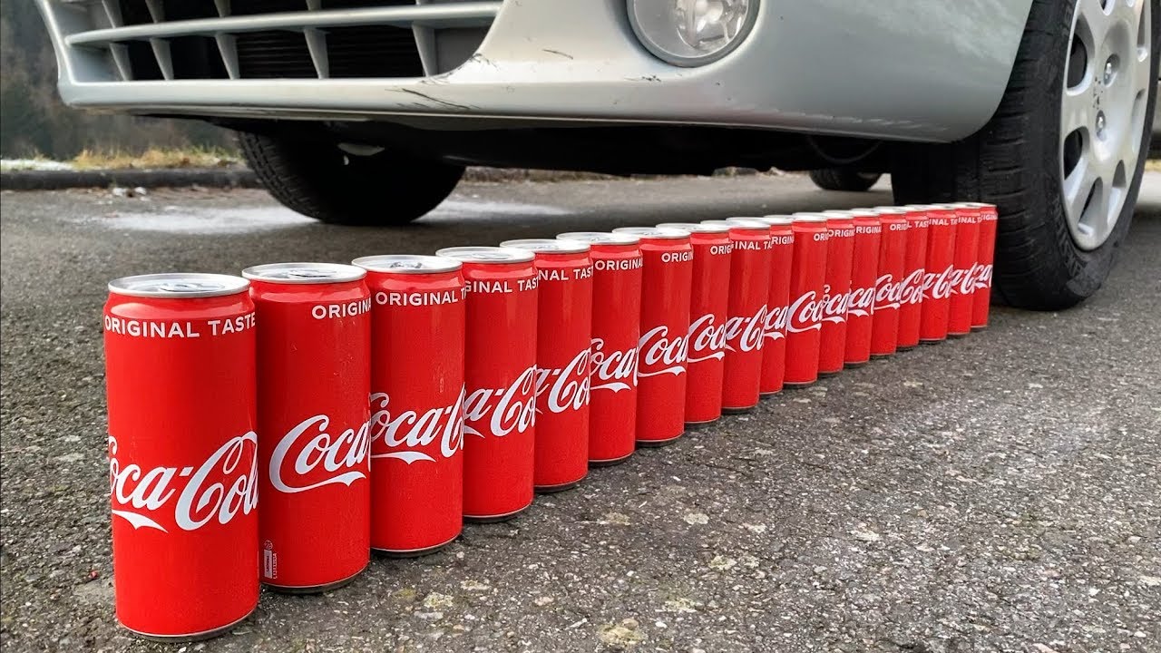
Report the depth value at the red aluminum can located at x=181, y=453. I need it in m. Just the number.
0.508

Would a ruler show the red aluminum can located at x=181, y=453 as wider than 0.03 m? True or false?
true

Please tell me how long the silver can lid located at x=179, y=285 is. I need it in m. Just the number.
0.055

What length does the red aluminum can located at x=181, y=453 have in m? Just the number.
0.140

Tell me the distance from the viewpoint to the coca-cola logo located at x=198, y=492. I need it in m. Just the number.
0.510

